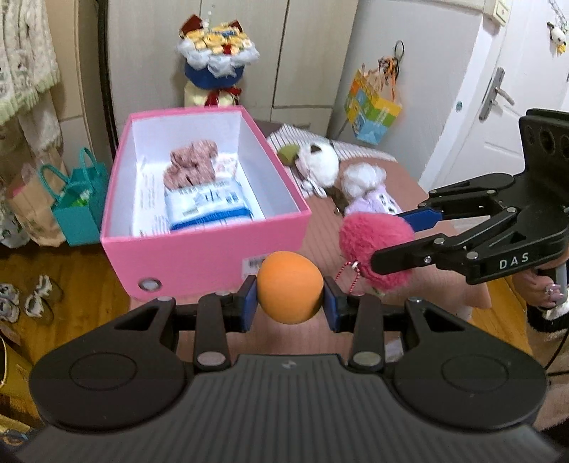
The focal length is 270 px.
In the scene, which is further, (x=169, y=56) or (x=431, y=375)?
(x=169, y=56)

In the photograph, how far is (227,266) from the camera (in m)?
0.271

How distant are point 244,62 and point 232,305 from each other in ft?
2.696

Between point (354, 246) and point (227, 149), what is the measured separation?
0.367 m

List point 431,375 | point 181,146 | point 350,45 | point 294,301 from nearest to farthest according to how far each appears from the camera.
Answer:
point 431,375
point 294,301
point 181,146
point 350,45

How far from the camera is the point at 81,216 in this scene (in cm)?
72.7

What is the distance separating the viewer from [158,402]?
43mm

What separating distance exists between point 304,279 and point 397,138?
0.965m

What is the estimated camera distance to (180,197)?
0.378m

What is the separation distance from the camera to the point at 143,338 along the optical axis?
0.061m

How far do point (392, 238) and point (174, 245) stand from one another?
18.1 cm

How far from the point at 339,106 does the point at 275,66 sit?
0.438 meters

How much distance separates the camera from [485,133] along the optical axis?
0.776m

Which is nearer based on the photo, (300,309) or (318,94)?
(300,309)

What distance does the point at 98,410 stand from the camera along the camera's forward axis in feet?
0.114

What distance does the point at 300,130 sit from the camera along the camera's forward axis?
0.707 metres

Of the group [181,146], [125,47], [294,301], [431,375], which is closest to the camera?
[431,375]

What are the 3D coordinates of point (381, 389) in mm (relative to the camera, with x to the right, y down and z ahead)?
(21, 39, 49)

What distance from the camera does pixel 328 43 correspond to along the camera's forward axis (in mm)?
1012

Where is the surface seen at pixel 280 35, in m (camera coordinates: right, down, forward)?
(-0.027, -0.766, 0.910)

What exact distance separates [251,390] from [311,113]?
135.3 cm

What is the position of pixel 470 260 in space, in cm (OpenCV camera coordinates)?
(10.3, 2.3, 12.2)
